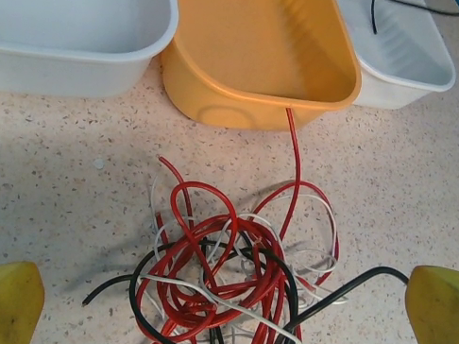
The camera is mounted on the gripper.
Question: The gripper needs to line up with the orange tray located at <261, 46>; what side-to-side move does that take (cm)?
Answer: Something like 4 centimeters right.

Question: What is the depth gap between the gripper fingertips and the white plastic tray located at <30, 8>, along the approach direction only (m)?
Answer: Approximately 0.22 meters.

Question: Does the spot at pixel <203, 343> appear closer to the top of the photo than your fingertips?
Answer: No.

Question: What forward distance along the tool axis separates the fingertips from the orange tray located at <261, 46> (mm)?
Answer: 304 millimeters more.

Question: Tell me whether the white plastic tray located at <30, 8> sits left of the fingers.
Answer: Yes.

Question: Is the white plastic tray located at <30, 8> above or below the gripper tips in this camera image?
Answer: The white plastic tray located at <30, 8> appears above the gripper tips in the camera image.

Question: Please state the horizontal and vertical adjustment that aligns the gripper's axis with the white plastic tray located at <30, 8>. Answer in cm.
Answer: Shift 15 centimeters left and 4 centimeters up.

